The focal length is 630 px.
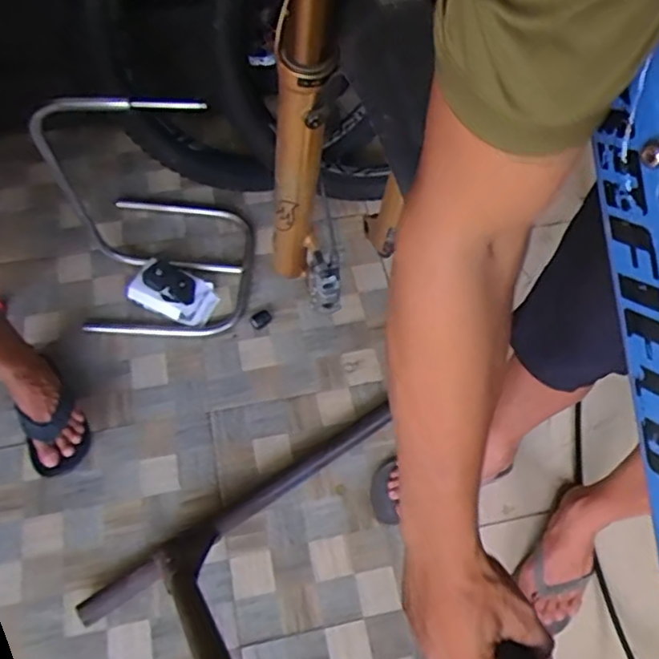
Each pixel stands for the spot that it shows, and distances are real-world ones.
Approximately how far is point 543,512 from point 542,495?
0.031 m

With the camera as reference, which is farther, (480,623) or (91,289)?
(91,289)

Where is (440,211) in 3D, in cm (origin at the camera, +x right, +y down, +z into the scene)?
(5.5, -5.9, 31.1)

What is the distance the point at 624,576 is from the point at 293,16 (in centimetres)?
103.5

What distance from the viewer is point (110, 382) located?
1185mm

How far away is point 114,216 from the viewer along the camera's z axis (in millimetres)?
1332

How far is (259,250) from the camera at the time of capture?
131.3 cm

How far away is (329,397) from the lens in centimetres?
118.7

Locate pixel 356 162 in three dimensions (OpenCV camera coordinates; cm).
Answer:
(5.7, -35.6, 133.1)

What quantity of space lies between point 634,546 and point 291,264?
0.795 metres

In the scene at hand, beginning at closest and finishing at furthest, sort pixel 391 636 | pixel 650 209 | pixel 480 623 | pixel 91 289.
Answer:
pixel 650 209 < pixel 480 623 < pixel 391 636 < pixel 91 289

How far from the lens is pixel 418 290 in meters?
0.335

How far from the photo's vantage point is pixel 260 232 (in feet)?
4.397

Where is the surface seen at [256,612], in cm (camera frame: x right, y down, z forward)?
(-11.6, 45.4, 100.1)

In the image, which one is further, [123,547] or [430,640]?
[123,547]

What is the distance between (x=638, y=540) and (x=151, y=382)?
3.000 feet

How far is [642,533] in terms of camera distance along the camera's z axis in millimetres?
1088

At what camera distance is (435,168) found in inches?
12.25

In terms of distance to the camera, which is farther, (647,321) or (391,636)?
(391,636)

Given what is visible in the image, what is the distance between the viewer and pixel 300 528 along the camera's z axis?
1.063 m

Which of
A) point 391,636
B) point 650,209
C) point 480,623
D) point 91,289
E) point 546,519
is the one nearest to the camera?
point 650,209

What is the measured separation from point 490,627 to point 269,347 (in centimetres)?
82.0

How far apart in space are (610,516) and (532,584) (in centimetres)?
17.7
